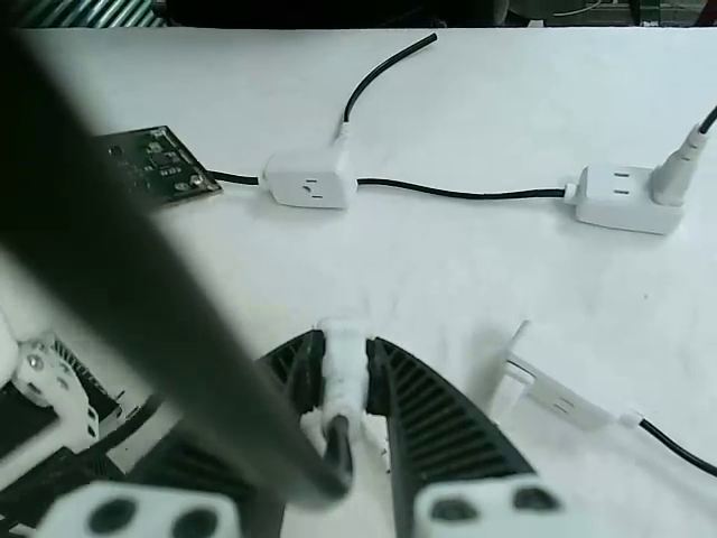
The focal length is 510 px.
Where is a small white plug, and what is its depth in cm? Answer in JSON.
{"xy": [312, 178], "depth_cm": 28.3}
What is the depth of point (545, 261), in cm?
26.2
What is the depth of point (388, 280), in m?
0.270
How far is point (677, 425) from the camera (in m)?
0.213
